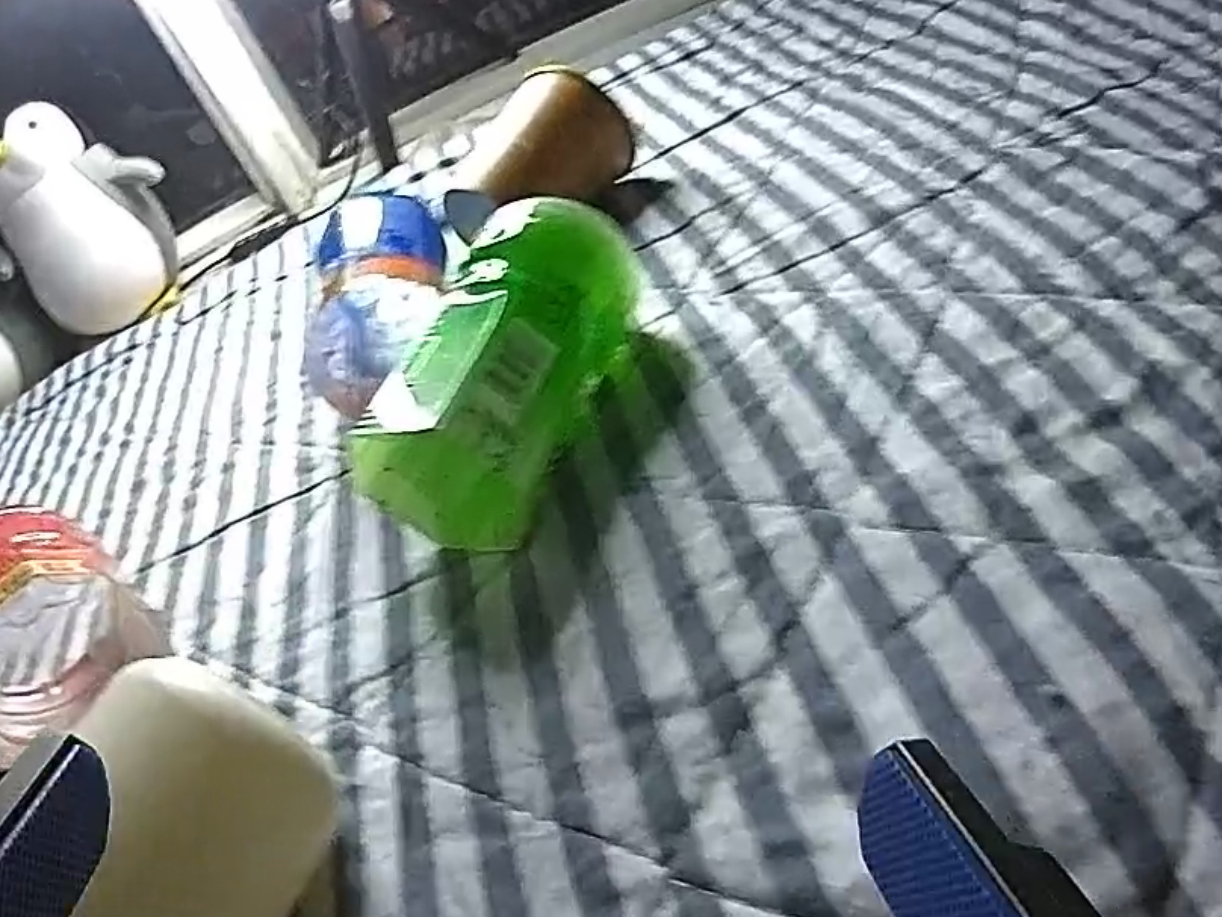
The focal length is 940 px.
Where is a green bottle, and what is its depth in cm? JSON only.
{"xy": [454, 447], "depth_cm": 27.1}
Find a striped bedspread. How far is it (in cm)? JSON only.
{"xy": [1159, 392], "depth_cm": 21.0}
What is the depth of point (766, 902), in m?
0.176
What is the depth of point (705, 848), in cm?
19.3
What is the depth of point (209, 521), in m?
0.407
